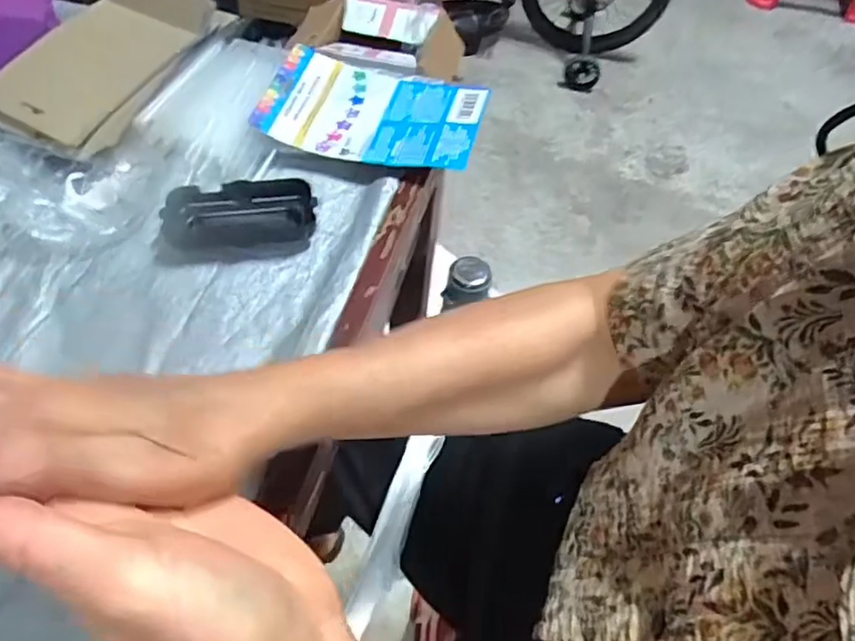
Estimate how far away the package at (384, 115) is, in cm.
52.4
